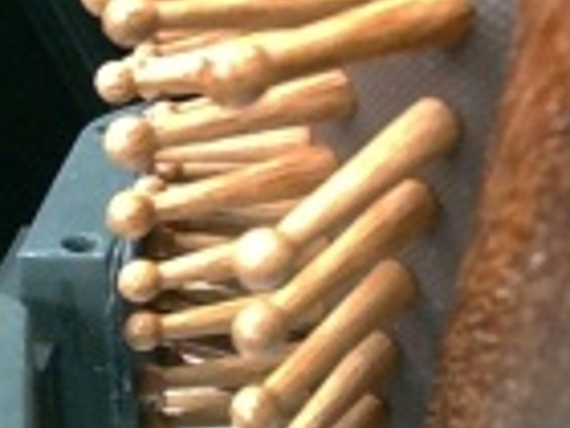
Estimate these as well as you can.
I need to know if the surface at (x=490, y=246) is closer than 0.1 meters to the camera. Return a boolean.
True

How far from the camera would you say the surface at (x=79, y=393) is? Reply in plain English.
Roughly 0.083 meters from the viewpoint.

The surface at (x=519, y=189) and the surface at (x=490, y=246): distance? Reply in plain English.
Best guess: 0.005 meters.

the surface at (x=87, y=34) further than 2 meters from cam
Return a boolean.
False

